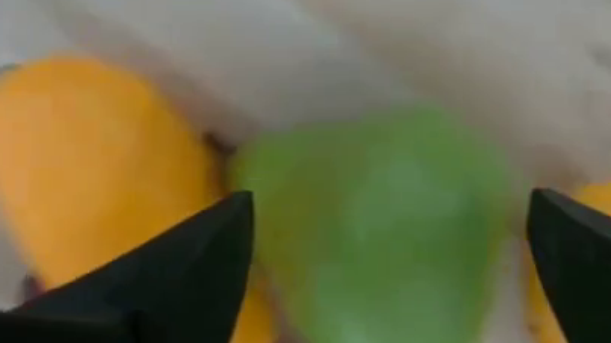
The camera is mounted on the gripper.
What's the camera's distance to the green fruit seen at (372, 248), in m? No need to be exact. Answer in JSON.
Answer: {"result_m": 0.13}
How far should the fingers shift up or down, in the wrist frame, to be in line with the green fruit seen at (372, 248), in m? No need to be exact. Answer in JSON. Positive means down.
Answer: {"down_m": 0.02}
